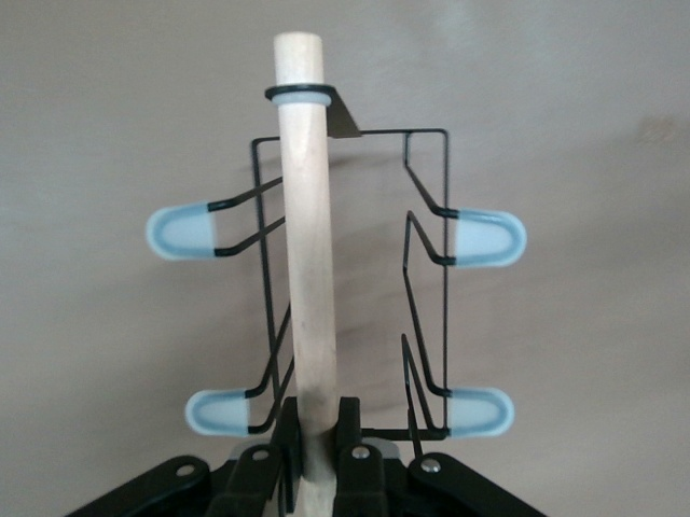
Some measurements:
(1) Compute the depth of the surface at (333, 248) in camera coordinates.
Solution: about 14.7 in
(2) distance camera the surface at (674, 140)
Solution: about 14.2 in
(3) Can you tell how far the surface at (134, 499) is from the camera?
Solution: about 3.8 in
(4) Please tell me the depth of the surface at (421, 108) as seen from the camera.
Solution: about 13.7 in
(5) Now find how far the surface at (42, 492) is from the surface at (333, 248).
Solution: about 15.4 in
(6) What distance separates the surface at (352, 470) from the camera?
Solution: about 4.3 in
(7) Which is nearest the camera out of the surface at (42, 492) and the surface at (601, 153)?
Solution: the surface at (601, 153)
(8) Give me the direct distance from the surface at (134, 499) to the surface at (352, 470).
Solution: about 2.1 in
